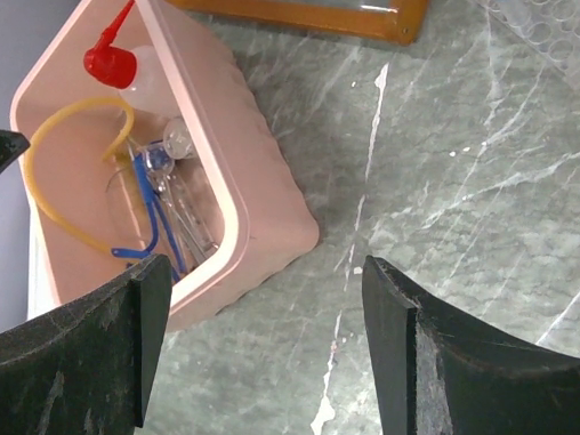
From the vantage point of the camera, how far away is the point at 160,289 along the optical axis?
5.37 inches

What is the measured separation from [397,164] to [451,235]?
7.2cm

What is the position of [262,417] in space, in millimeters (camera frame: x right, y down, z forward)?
(-26, 187, 467)

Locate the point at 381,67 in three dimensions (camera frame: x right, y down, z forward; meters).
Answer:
(0.078, -0.128, 0.421)

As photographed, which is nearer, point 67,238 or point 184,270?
point 67,238

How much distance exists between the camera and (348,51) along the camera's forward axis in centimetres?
44.1

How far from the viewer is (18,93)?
0.485 m

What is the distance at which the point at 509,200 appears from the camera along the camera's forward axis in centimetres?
35.6

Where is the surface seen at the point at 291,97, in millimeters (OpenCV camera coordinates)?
(2, -115, 474)

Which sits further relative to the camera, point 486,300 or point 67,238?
point 67,238

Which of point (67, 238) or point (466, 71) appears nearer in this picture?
point (466, 71)

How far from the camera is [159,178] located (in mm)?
496

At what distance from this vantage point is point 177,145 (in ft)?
1.408

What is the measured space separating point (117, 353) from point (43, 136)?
0.463 m

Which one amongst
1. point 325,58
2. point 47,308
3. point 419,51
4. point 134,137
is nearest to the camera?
point 419,51

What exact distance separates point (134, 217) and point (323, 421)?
0.281 m

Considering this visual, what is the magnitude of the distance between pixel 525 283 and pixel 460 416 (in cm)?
31.4

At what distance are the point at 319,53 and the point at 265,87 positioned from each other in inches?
2.62

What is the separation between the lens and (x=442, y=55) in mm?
391

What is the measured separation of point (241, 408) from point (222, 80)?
30.9cm

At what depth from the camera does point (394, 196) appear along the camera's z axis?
406mm

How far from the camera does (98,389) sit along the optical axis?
0.303 ft

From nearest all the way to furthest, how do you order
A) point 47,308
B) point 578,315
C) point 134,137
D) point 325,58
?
point 578,315 → point 325,58 → point 134,137 → point 47,308
